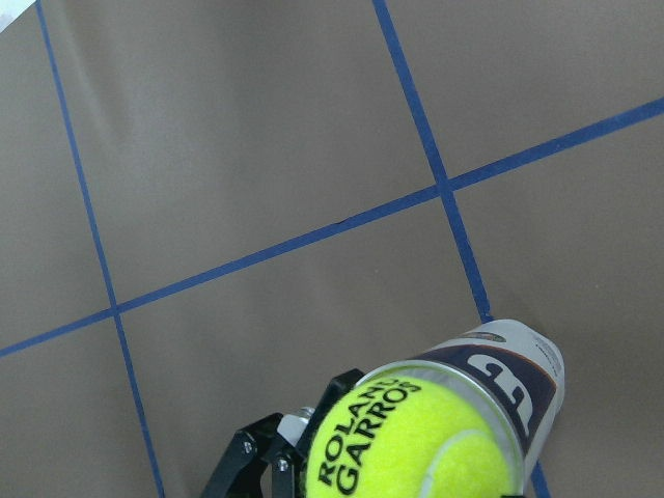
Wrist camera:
Point <658, 98> — depth? Answer: 314 millimeters
Checking: how far is point <402, 460> from my camera right now? Answer: 117 millimeters
How far away does point <199, 90> sit from the point where this was shot? Answer: 483 millimeters
camera to point <489, 115> distance pls Answer: 362 millimeters
How much distance lies between point <402, 460> and point <117, 242>, point to point? Answer: 506 millimeters
